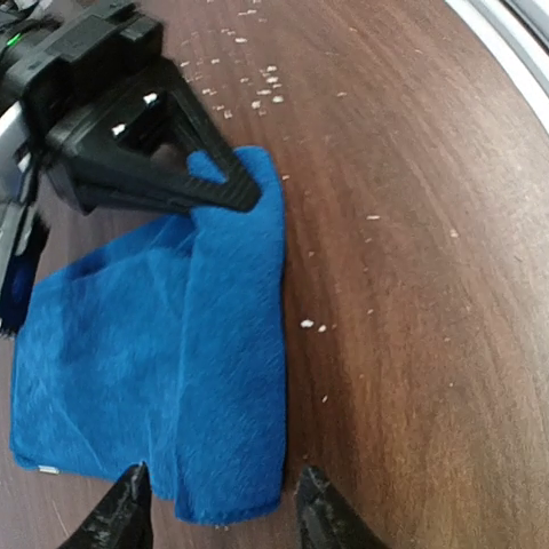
the blue towel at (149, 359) left-right relation to gripper: Left.
axial distance tip to the blue towel: 8.7 cm.
